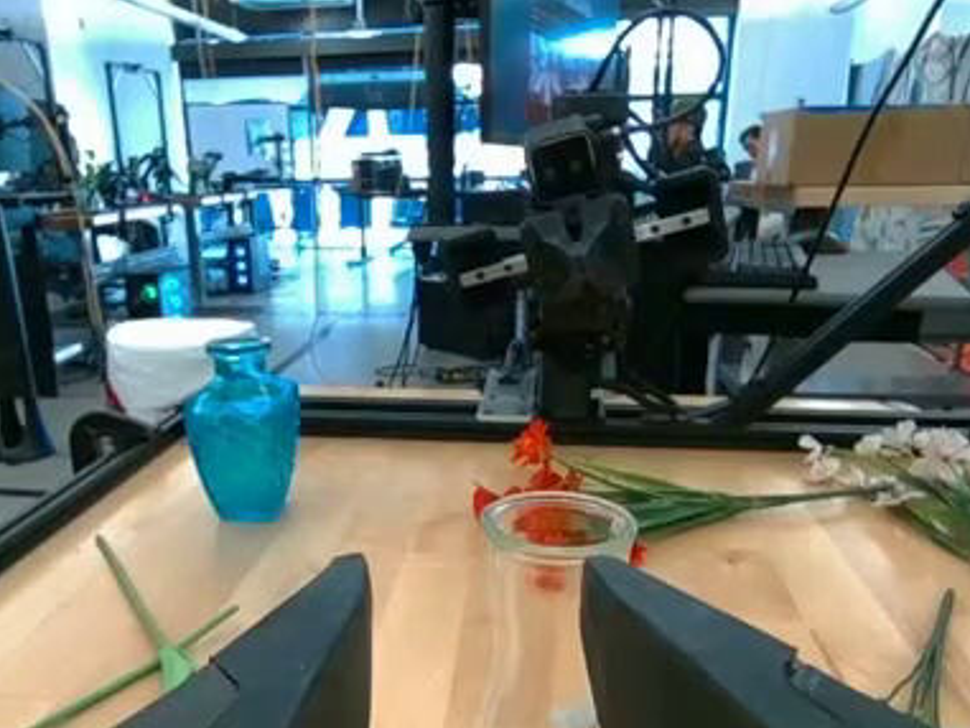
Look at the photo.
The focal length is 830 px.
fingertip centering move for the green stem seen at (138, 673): 5.9 inches to the left; 7.4 inches down
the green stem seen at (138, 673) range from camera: 16.5 inches
